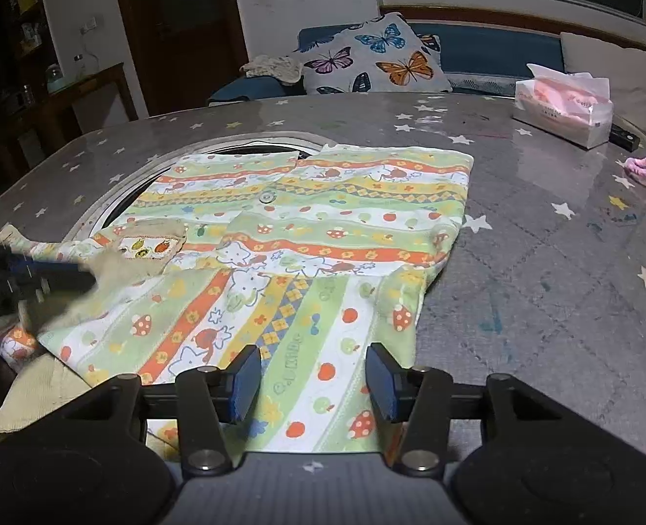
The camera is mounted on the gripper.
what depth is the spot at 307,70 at 143.3cm
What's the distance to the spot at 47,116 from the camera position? 151.1cm
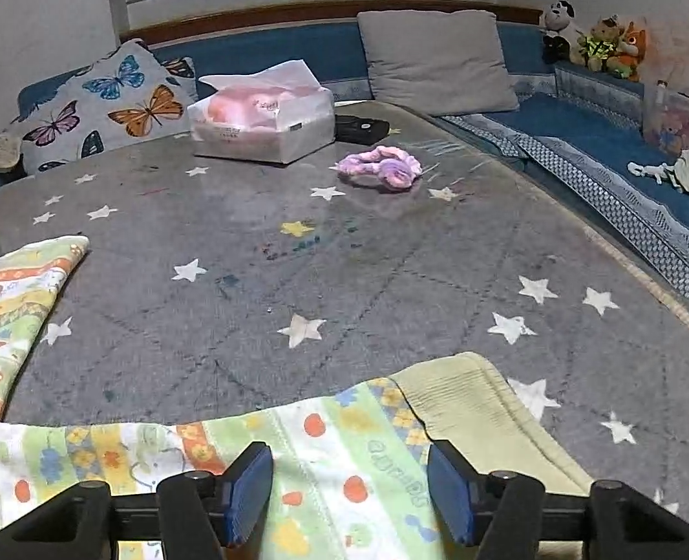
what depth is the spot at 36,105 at 135.9cm
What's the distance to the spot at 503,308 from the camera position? 23.1cm
